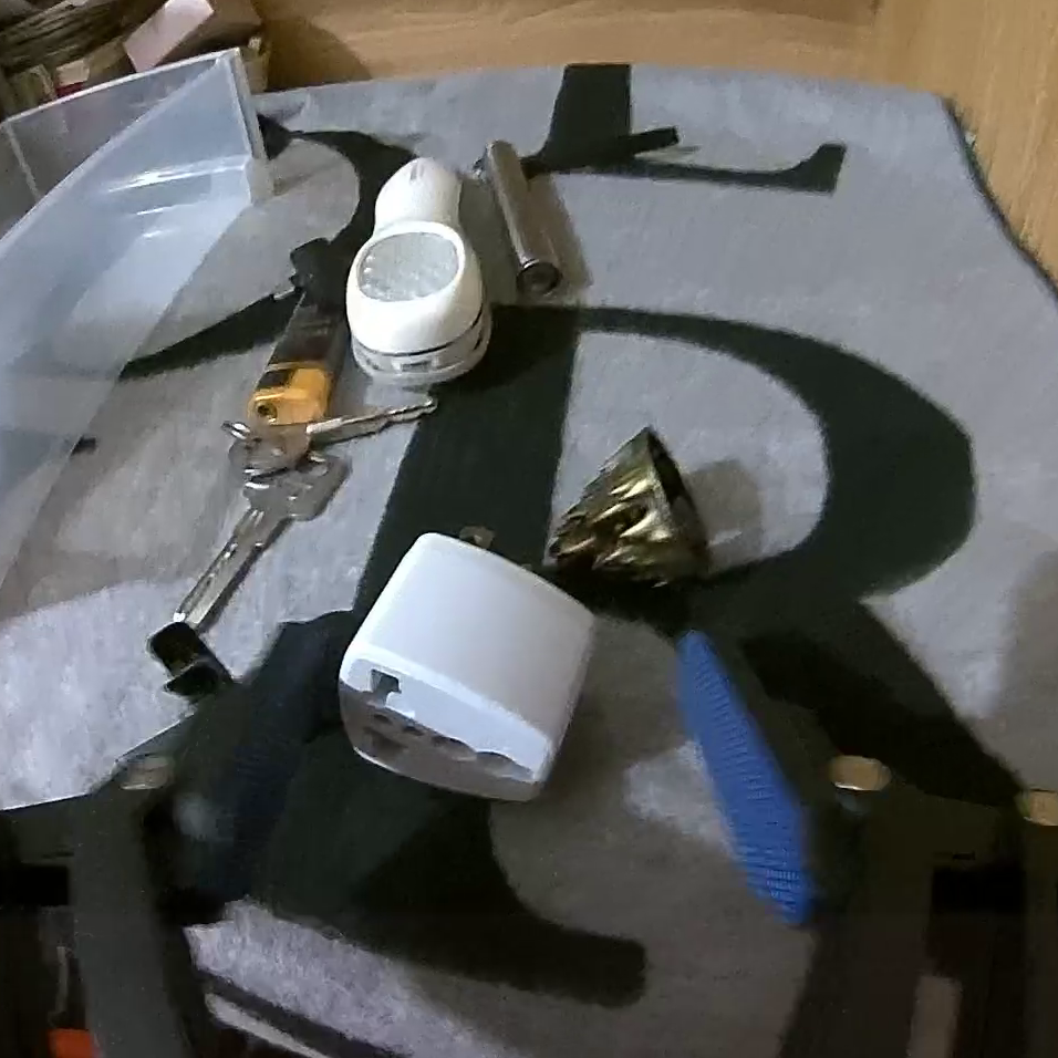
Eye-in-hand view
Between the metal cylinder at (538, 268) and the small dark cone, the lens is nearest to the small dark cone.
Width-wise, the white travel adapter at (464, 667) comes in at 1.5 inches.
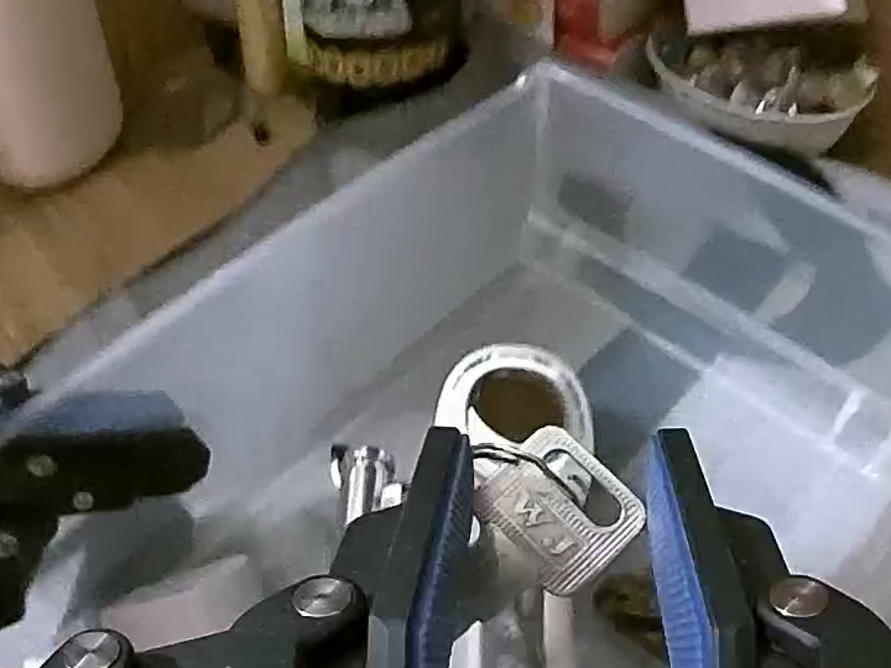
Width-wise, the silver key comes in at 0.9 inches.
